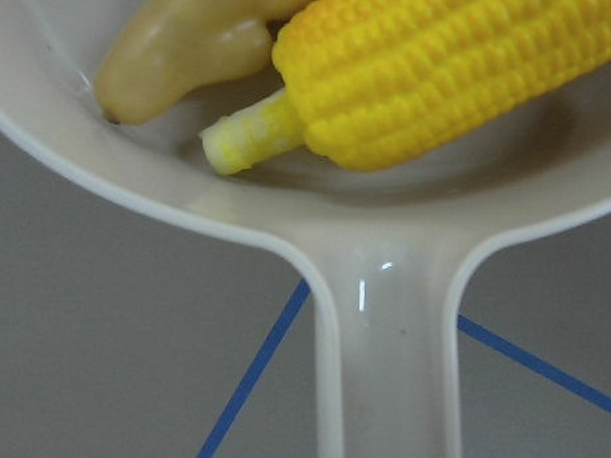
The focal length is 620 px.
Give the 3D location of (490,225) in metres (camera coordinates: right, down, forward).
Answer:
(0.041, -0.001, 0.136)

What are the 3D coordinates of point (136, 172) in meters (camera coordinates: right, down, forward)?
(-0.039, -0.013, 0.145)

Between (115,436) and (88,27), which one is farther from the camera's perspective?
(115,436)

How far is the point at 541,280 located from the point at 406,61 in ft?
1.064

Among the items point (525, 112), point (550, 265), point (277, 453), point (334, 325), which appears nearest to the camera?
point (334, 325)

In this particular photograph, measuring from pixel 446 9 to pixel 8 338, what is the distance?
1.374ft

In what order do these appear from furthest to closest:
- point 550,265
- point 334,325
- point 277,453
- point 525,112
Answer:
point 277,453
point 550,265
point 525,112
point 334,325

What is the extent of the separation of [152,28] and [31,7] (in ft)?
0.131

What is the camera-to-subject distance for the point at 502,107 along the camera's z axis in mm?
148

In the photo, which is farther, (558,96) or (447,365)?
(558,96)

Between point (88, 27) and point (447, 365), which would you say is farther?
point (88, 27)

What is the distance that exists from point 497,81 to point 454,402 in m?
0.074

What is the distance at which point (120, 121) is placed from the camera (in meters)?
0.176

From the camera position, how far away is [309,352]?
0.447 metres

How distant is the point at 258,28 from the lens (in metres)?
0.168

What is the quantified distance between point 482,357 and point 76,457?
30.7 cm

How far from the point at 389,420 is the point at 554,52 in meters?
0.092

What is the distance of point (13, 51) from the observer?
0.159 m

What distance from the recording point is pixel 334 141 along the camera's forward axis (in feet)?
0.500

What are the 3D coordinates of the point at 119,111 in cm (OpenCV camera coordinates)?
(-5.1, -3.2, 17.2)

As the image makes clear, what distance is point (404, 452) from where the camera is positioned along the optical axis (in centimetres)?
13.0

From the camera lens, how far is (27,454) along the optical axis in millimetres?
477

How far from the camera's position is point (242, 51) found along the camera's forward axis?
169 millimetres
